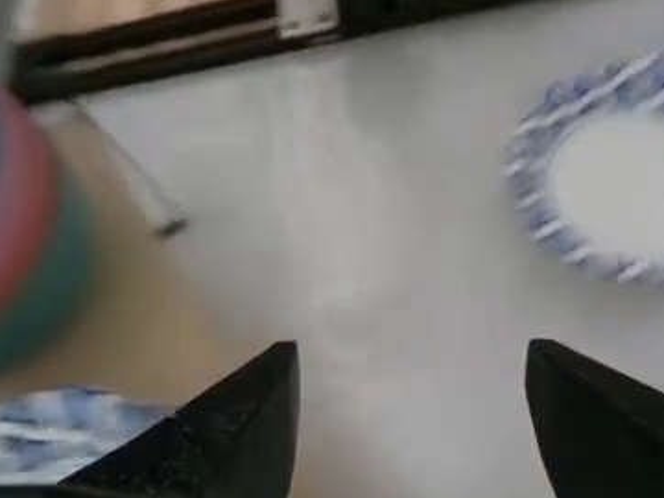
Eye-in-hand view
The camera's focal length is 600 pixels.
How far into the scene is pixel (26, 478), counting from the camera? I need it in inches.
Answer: 10.2
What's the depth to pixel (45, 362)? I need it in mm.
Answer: 319
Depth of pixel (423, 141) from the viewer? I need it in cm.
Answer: 52.1
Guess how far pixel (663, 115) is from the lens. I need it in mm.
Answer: 459
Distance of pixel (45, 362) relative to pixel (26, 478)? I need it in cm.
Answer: 7.5
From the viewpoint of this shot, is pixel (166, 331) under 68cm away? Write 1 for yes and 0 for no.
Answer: 1
